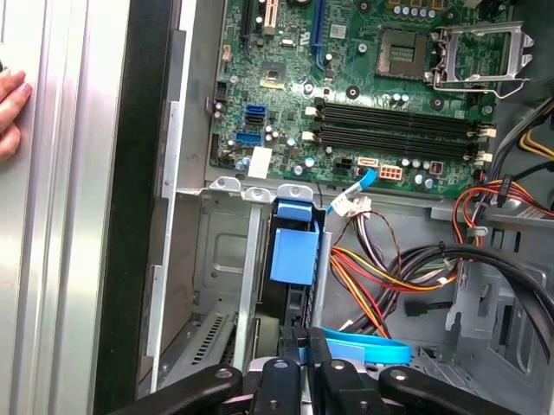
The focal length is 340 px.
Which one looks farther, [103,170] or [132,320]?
[103,170]

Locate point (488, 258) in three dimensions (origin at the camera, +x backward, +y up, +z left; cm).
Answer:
(-24.4, -3.3, -15.2)

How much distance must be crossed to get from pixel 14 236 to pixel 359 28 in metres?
0.384

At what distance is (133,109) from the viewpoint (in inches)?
5.92

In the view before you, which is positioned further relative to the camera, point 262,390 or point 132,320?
point 132,320

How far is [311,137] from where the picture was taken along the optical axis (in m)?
0.287

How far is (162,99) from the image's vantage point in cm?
15.1

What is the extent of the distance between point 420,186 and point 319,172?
9.0 centimetres

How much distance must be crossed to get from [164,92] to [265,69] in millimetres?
172

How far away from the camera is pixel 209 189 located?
0.169 meters

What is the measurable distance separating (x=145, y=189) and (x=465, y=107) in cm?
28.2

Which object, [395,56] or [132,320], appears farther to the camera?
[395,56]

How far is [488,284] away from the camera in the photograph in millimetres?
266

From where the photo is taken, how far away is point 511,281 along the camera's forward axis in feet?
0.766

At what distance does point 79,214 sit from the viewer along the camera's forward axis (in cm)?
33.3

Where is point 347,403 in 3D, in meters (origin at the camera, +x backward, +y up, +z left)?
(-0.084, -0.047, -0.017)

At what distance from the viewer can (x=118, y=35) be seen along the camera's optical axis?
1.062ft
